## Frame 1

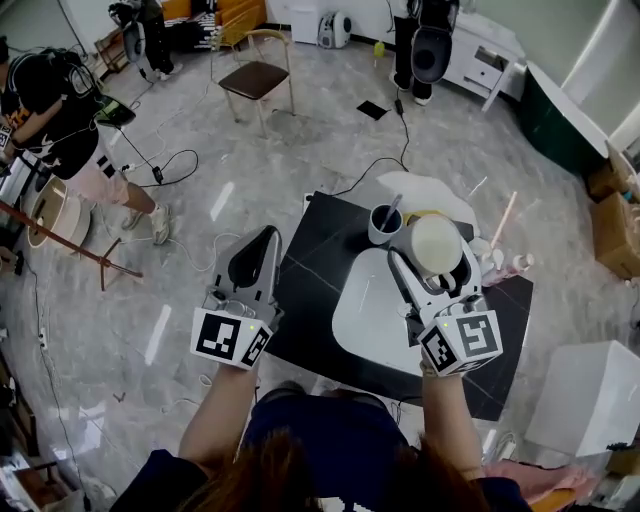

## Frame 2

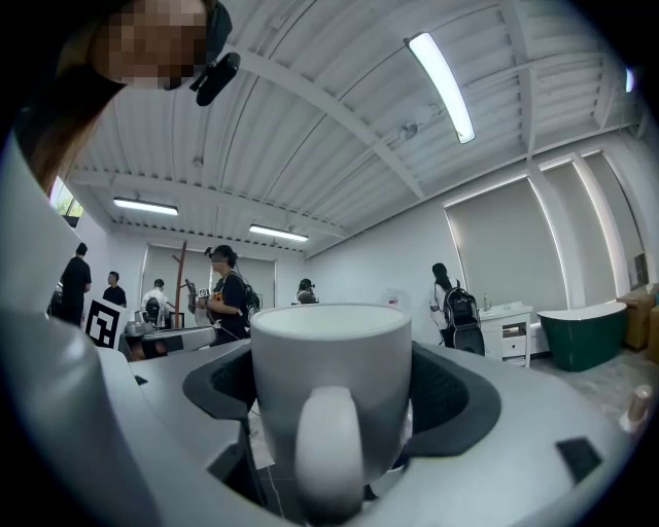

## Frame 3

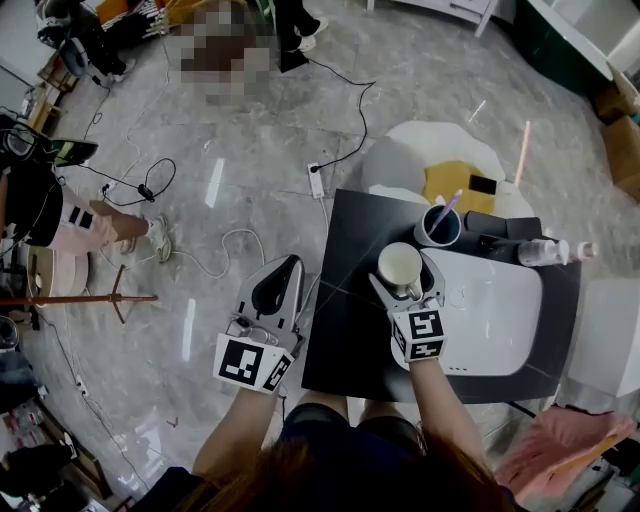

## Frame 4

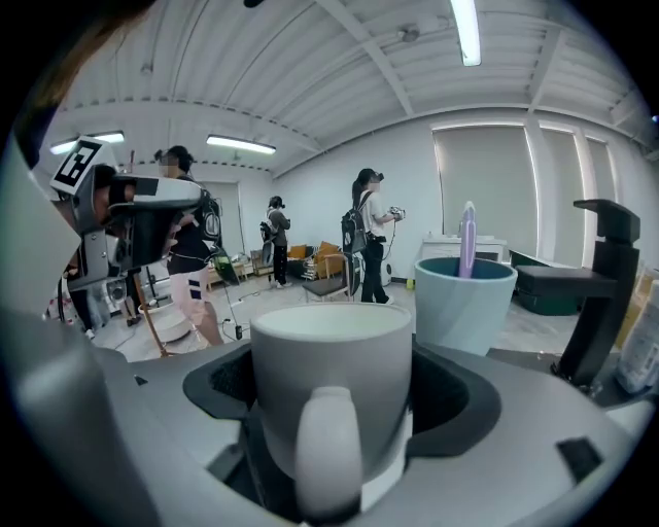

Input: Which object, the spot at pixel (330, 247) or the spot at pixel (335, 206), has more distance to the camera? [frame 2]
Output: The spot at pixel (330, 247) is the more distant one.
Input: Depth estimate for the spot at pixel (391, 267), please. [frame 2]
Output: I'd estimate 3.17 m.
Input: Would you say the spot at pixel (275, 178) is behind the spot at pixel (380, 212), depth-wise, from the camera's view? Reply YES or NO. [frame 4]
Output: YES
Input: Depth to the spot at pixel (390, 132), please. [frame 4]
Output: About 2.30 m from the camera.
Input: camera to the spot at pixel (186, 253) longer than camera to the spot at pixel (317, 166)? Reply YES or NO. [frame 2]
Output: YES
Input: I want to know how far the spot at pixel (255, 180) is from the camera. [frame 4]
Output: Looks like 4.17 m.
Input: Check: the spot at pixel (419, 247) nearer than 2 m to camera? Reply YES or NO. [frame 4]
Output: NO
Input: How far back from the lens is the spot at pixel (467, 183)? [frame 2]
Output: Its depth is about 2.09 m.
